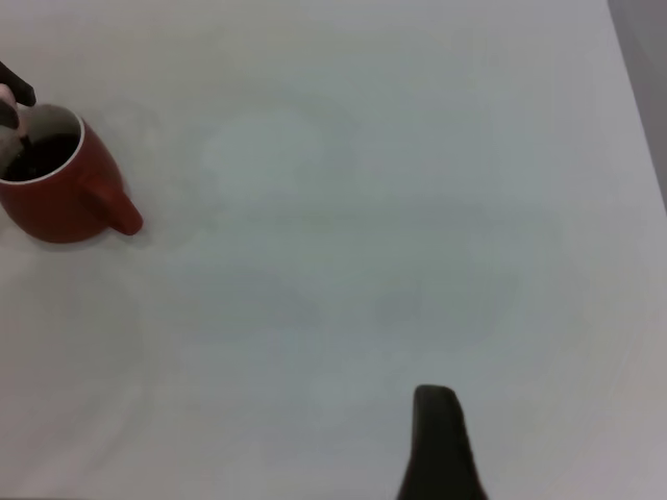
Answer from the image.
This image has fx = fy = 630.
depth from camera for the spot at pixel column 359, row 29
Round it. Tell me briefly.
About 0.69 meters from the camera.
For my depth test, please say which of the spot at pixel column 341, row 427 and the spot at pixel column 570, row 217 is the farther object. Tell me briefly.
Looks like the spot at pixel column 570, row 217.
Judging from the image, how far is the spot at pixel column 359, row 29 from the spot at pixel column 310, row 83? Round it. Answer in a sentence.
The distance is about 0.09 meters.
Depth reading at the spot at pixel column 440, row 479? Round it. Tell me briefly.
0.09 meters.
